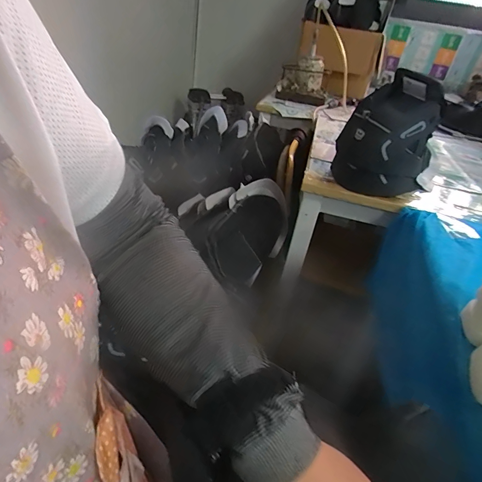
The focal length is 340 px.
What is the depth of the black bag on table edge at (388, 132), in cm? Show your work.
Opposite edges: (404, 68), (370, 195)
Actual size ≈ 25.0 cm
Apparent size = √((404 - 370)² + (195 - 68)²) = 131 px
Depth = focal length · actual size / apparent size = 340 · 25.0 / 131 = 64.9 cm
